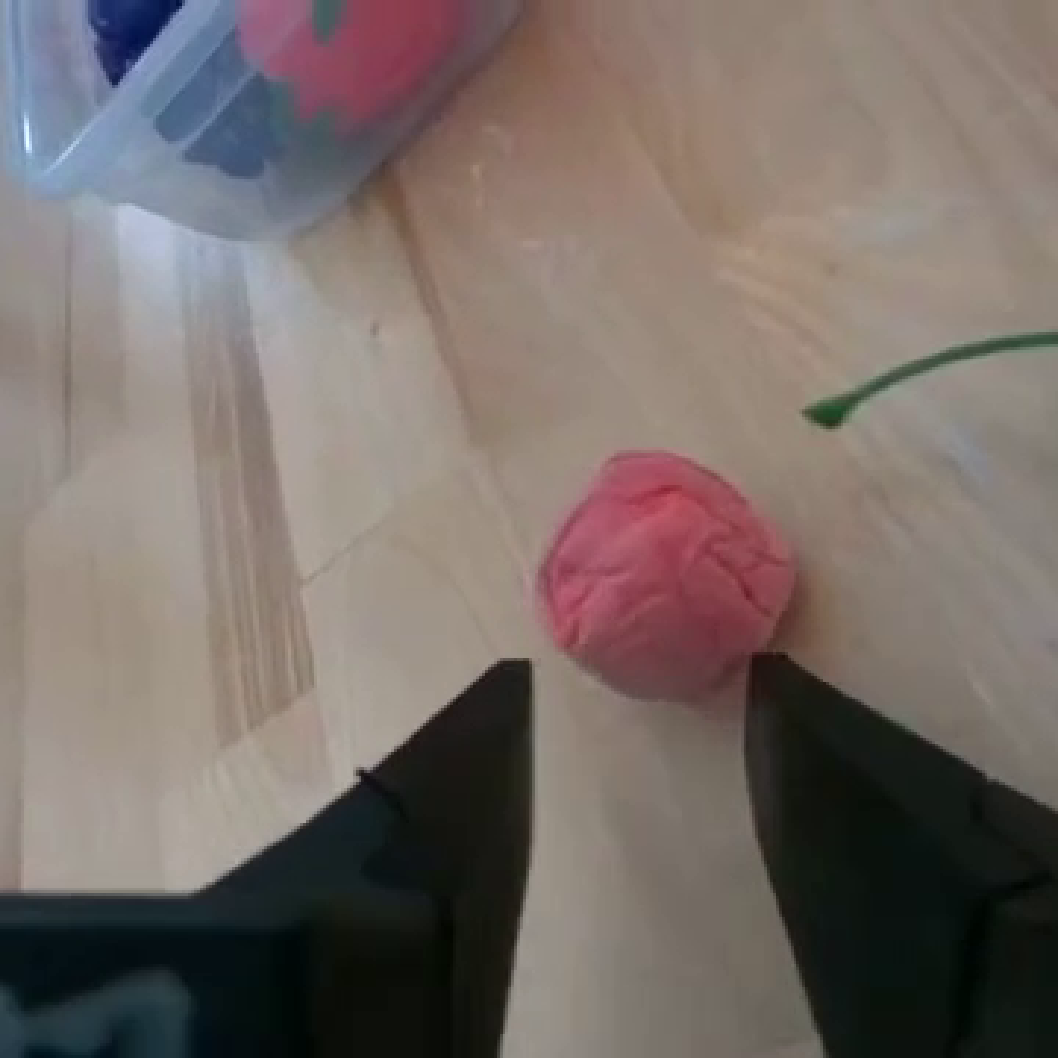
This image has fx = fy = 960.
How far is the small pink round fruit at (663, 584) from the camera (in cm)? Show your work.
Physical span ≈ 2.7 cm
Endpoints: (599, 678), (731, 487)
Apparent span = √((731 − 599)² + (678 − 487)²) = 232 px
Depth = focal length × physical span ÷ apparent span = 960 × 2.7 ÷ 232 = 11.2 cm
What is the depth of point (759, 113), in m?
0.146
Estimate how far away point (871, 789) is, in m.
0.072
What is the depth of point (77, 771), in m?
0.202
